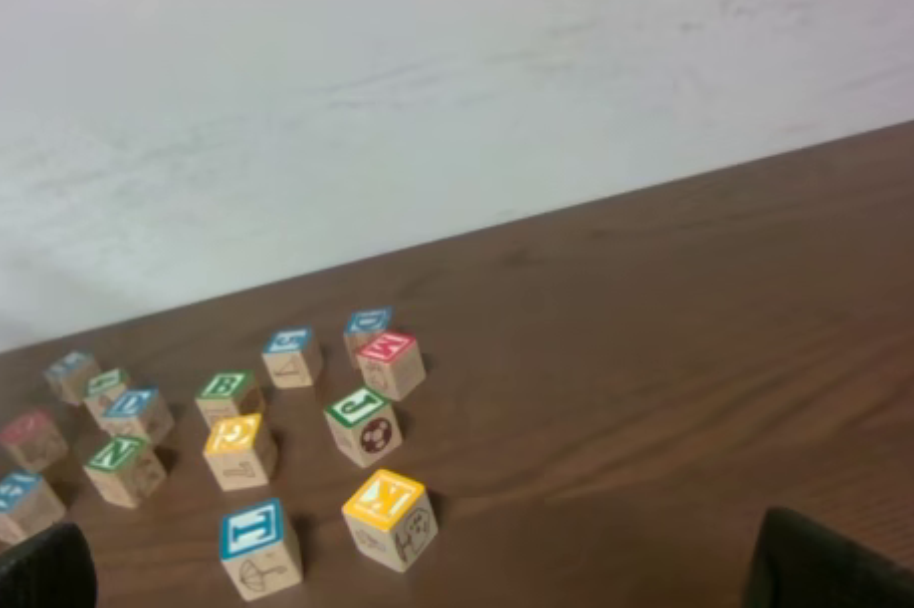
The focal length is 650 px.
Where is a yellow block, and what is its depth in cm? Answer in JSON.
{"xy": [386, 496], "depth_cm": 30.1}
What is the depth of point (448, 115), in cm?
57.2
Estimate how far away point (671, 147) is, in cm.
60.5
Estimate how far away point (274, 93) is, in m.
0.550
